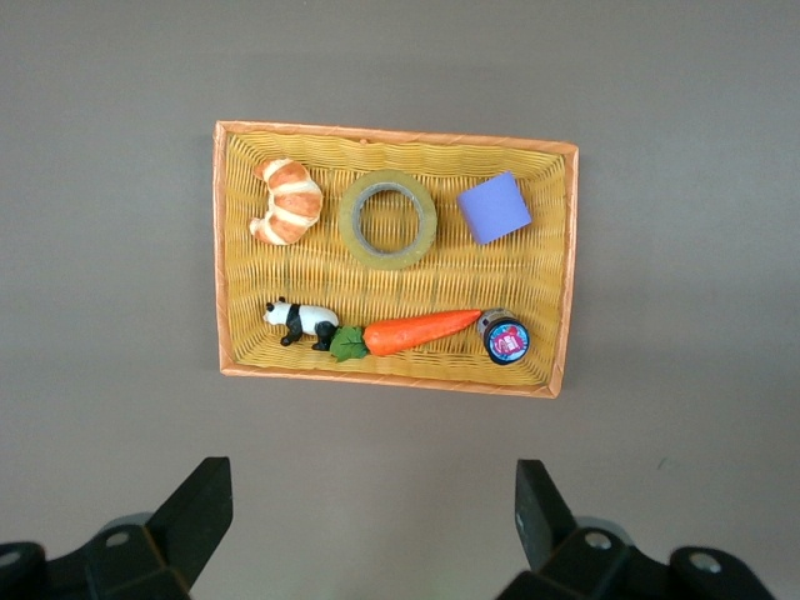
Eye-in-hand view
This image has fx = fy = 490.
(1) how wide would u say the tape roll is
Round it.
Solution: 11 cm, roughly.
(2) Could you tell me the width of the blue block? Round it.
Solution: About 6 cm across.
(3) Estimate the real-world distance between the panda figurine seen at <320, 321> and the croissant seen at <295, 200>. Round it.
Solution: Somewhere around 14 cm.
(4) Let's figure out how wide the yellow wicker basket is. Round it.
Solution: Around 28 cm, I'd say.
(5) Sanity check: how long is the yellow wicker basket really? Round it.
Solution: It's about 40 cm long.
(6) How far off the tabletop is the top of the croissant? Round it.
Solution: It reaches 5 cm.
